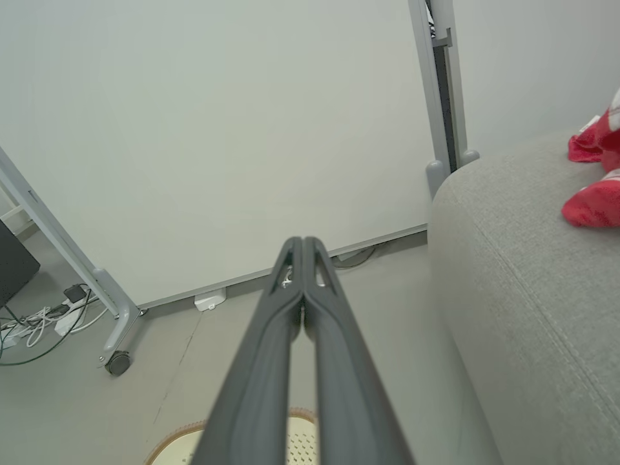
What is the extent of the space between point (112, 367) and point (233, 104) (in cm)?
76.5

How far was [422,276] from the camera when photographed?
31.33 inches

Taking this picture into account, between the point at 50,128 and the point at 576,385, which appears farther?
the point at 50,128

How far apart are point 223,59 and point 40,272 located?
206.1 cm

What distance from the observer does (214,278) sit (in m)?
0.927

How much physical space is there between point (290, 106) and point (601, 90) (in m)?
0.672

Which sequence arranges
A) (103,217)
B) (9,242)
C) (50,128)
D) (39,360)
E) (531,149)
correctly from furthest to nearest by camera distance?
(9,242)
(39,360)
(103,217)
(50,128)
(531,149)

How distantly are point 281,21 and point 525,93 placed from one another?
53.0 centimetres

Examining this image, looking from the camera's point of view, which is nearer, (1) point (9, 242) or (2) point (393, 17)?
(2) point (393, 17)

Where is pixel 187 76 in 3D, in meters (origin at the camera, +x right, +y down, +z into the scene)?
(-0.254, -0.324, 0.644)

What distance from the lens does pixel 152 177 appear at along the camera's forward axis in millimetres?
761

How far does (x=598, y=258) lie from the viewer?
24.3 centimetres

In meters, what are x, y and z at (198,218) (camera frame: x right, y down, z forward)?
(-0.291, -0.036, 0.822)

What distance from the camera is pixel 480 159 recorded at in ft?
1.538

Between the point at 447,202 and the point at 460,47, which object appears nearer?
the point at 447,202

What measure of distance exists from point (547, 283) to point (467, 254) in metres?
0.107

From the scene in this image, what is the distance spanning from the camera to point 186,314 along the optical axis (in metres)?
0.993

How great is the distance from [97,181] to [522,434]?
916 millimetres

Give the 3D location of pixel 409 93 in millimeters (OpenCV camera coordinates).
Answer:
(211, -295, 665)

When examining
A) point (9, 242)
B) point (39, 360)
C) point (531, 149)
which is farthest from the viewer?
point (9, 242)

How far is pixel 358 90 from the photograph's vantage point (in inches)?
26.08

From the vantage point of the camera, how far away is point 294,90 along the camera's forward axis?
2.166 ft

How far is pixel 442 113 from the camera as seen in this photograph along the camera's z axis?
699 millimetres
